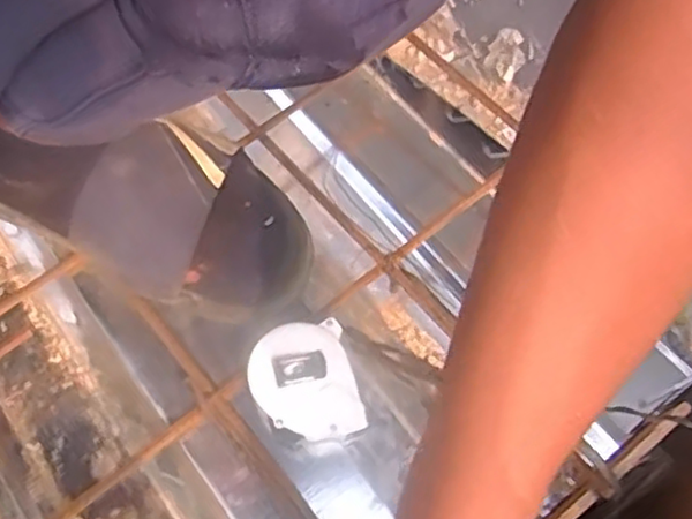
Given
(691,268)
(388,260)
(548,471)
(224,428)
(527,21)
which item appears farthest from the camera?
(527,21)

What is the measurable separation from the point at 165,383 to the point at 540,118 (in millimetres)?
331

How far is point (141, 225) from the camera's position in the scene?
49.0 centimetres

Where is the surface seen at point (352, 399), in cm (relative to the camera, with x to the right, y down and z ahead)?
(0.4, 8.7, 47.6)

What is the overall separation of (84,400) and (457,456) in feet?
1.198

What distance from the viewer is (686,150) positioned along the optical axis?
23.0 cm

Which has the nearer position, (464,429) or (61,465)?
(464,429)

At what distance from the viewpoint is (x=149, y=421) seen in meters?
0.545

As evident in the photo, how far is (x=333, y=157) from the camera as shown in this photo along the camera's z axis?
0.643m

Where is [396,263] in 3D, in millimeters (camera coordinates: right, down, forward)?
(34, 3, 531)

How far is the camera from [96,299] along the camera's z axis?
1.750 feet

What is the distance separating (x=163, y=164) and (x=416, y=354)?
0.226m

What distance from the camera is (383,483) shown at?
48.5 cm

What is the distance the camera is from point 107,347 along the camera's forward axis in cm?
57.1

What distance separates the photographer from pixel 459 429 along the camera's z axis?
0.920 feet

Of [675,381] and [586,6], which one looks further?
[675,381]

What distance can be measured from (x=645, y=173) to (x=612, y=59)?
1.43 inches

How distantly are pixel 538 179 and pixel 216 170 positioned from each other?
303 millimetres

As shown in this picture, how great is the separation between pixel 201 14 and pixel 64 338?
417mm

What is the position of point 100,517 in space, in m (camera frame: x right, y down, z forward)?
(-0.167, 0.176, 0.522)

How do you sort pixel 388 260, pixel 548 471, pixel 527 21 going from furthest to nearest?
pixel 527 21 > pixel 388 260 > pixel 548 471

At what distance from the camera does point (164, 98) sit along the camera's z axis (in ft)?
0.948

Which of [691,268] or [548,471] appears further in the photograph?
[548,471]
